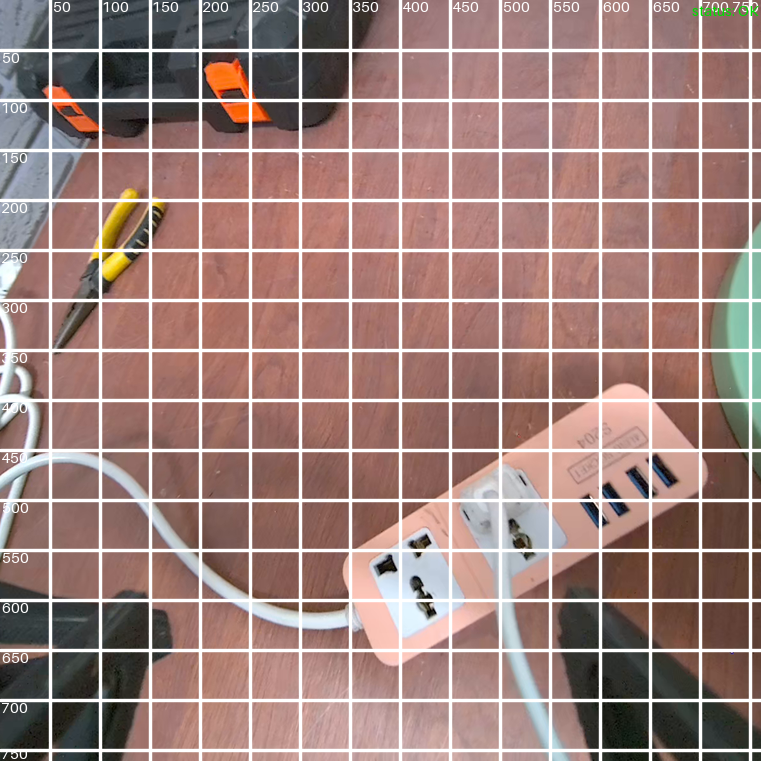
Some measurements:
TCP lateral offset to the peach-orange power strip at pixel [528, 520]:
0.071 metres to the right.
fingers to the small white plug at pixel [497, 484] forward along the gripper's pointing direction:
0.079 metres.
